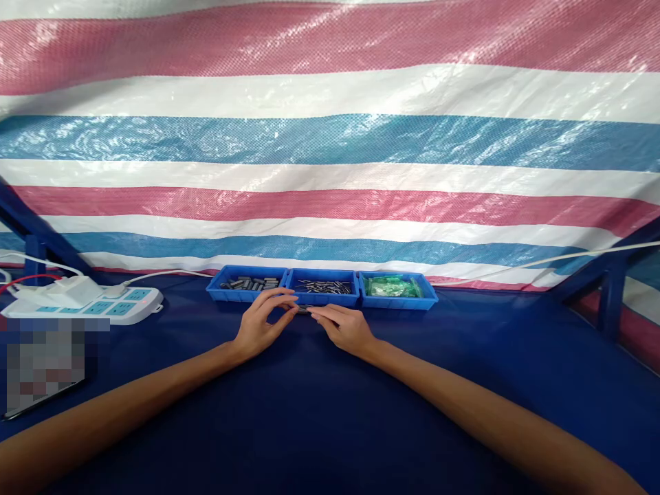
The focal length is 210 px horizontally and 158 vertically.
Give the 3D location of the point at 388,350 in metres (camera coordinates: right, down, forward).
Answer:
(0.088, 0.205, 0.327)

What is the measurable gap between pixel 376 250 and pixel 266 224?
23.4cm

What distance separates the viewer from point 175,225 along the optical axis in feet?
1.280

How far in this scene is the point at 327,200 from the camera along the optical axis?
37.2 centimetres

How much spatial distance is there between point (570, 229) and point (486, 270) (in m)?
0.175

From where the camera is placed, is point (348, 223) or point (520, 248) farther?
point (520, 248)

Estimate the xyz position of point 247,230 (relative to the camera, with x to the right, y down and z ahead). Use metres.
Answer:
(-0.163, -0.043, 0.415)

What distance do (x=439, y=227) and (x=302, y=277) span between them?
1.037 feet

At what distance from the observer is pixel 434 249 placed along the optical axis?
45.4 cm

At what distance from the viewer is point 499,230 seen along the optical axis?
418 millimetres

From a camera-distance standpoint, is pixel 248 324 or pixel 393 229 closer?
pixel 248 324

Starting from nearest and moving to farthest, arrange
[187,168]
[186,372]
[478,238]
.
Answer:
[186,372], [187,168], [478,238]

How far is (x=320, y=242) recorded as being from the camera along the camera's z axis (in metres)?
0.442

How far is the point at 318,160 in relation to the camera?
1.003ft

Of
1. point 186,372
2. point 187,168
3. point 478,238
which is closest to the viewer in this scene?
point 186,372

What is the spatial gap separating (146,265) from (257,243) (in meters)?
0.287

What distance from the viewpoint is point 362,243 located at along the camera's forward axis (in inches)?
17.50

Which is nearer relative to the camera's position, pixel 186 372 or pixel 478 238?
pixel 186 372

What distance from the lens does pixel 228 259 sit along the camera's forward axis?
47.5 centimetres

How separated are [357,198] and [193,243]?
1.134ft

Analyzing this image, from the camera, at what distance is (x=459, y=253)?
17.94 inches

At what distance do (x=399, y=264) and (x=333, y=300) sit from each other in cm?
18.3

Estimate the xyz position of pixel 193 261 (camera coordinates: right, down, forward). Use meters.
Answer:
(-0.313, 0.042, 0.479)
